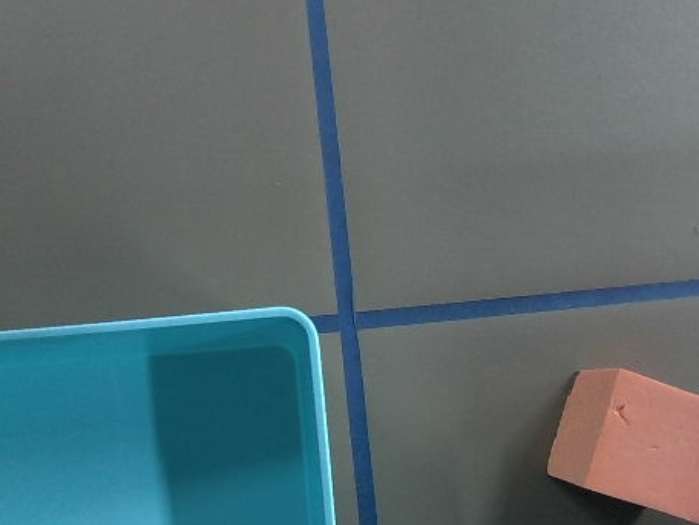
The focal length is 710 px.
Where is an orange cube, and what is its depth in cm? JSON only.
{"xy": [643, 441], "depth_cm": 34.8}
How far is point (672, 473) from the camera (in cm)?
34.8
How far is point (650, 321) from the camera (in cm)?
40.9
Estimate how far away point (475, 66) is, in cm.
40.5
